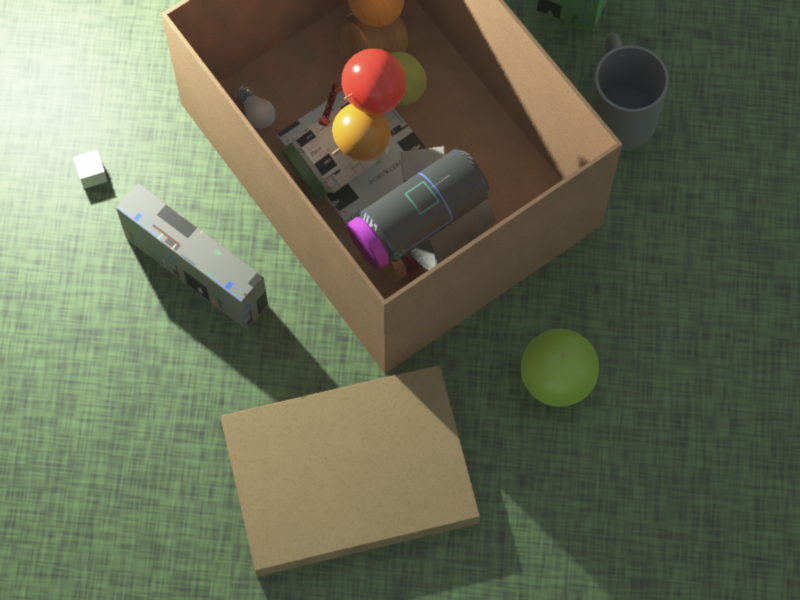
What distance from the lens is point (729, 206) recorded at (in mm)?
2313

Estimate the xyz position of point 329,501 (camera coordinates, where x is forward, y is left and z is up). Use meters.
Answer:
(2.164, 0.074, -0.212)

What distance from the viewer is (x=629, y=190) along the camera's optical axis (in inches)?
91.29

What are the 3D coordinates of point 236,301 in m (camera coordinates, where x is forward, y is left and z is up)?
(2.186, 0.174, -0.002)

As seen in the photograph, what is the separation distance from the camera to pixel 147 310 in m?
2.268

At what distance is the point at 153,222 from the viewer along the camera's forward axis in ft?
7.240

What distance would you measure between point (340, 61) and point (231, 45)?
0.456ft

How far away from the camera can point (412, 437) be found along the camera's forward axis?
7.178ft

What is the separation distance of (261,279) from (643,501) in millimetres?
472

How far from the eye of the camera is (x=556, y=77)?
84.18 inches

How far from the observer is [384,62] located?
84.09 inches

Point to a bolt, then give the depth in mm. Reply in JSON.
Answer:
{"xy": [329, 106], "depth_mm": 2240}

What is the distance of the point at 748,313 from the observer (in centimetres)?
226.9

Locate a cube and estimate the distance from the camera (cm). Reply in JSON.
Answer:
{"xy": [90, 169], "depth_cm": 229.5}

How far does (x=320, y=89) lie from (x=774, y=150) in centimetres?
52.3

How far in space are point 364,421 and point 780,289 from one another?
48.9cm
